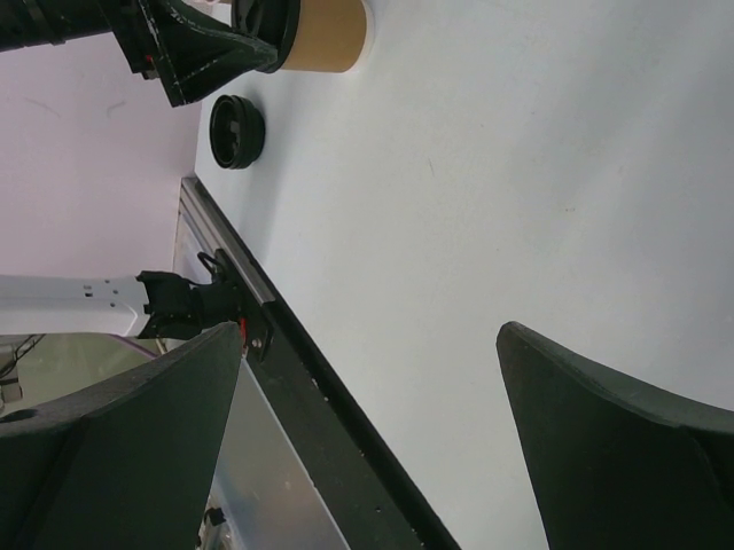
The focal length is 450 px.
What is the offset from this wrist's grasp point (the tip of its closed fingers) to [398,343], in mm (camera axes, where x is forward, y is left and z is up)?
(261, -25, -43)

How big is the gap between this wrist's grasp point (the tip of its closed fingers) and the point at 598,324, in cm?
18.1

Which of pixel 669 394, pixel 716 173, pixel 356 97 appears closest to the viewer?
pixel 669 394

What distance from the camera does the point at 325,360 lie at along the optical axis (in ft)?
1.727

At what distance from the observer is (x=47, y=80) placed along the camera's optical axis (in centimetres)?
63.3

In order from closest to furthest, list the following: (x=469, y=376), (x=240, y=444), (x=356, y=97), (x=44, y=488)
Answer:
(x=44, y=488) → (x=469, y=376) → (x=356, y=97) → (x=240, y=444)

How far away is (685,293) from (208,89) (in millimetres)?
336

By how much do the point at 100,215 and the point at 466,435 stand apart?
0.745 m

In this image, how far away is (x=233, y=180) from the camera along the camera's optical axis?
0.658 m

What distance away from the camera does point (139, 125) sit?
735mm

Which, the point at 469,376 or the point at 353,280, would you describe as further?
the point at 353,280

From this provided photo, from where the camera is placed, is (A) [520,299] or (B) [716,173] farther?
(A) [520,299]

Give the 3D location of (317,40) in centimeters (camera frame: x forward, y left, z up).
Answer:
(35.9, 4.4, 19.1)

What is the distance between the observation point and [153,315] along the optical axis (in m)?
0.550

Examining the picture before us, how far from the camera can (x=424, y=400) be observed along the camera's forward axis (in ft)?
1.282

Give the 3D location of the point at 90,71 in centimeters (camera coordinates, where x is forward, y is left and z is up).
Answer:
(65.4, 41.6, 30.4)

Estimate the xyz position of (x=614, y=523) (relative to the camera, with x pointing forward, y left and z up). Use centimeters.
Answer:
(7.9, -4.3, -4.4)

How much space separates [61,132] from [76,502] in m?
0.792

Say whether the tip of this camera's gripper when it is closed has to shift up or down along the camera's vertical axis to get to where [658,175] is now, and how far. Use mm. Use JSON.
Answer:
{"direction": "up", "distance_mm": 71}

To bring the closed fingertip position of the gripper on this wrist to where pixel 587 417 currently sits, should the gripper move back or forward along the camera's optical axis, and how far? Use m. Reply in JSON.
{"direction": "back", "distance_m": 0.061}

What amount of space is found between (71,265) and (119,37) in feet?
2.205

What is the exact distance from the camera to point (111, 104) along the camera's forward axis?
0.694 m

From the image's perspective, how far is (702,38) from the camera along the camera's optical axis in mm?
213

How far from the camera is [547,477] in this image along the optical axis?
0.110 metres

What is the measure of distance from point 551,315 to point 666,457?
0.780ft

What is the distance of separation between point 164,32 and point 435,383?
322 millimetres

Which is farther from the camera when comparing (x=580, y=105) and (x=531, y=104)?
(x=531, y=104)
